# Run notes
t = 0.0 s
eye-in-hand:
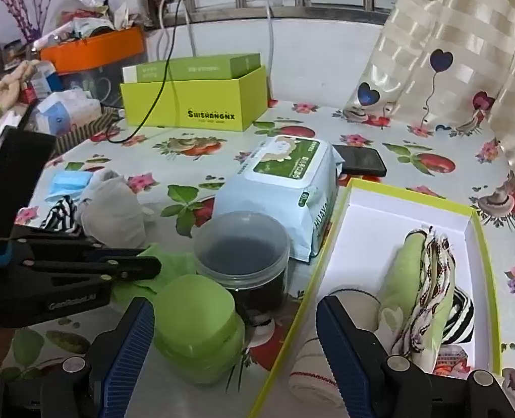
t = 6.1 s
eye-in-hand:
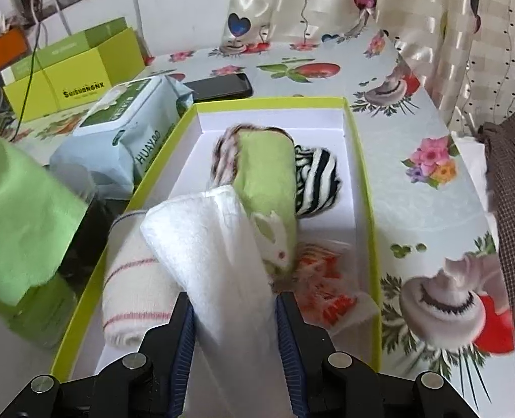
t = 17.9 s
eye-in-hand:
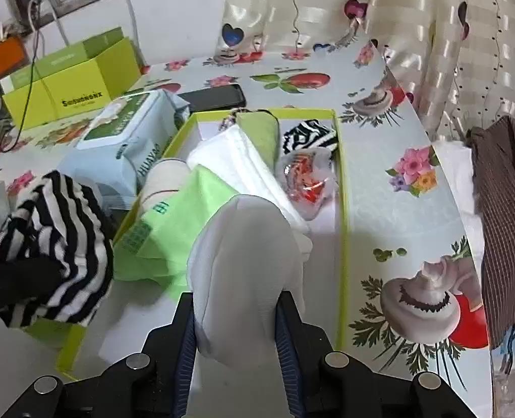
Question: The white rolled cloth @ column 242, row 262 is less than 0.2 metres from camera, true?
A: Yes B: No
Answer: A: Yes

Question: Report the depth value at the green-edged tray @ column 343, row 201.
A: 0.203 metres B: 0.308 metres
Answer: A: 0.203 metres

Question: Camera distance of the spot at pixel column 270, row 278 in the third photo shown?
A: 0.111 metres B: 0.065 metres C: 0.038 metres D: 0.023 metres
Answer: A: 0.111 metres

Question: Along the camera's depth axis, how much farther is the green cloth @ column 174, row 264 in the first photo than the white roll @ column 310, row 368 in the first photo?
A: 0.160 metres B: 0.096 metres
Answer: B: 0.096 metres

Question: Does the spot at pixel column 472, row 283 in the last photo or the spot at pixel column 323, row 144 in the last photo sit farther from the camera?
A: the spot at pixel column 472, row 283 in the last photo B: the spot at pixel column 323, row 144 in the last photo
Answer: B: the spot at pixel column 323, row 144 in the last photo

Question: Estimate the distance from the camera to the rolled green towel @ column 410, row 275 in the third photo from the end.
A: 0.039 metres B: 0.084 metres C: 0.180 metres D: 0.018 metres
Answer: C: 0.180 metres

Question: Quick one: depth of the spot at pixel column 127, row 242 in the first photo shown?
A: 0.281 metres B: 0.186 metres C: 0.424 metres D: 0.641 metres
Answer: A: 0.281 metres

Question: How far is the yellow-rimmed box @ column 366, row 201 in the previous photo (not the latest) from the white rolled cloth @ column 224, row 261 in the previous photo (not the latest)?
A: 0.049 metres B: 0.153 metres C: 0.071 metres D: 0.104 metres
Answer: D: 0.104 metres

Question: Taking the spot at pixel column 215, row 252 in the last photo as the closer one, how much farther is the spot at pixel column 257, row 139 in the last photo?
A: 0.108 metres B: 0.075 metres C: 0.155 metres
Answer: C: 0.155 metres

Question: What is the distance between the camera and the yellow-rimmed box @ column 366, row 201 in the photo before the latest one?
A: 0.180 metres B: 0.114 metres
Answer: A: 0.180 metres

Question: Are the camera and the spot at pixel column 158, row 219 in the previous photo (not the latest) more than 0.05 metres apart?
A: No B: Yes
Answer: B: Yes

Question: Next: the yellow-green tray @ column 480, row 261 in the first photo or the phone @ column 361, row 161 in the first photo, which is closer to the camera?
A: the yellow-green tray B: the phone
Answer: A: the yellow-green tray

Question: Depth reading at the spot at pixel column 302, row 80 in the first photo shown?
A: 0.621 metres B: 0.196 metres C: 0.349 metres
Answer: A: 0.621 metres

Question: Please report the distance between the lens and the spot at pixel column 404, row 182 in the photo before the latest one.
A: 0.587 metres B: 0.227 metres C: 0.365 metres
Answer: B: 0.227 metres

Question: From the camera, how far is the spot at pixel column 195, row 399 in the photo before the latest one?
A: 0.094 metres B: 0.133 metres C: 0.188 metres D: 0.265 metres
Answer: B: 0.133 metres

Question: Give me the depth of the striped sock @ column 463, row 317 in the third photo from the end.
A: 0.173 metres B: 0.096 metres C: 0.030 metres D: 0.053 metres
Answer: A: 0.173 metres

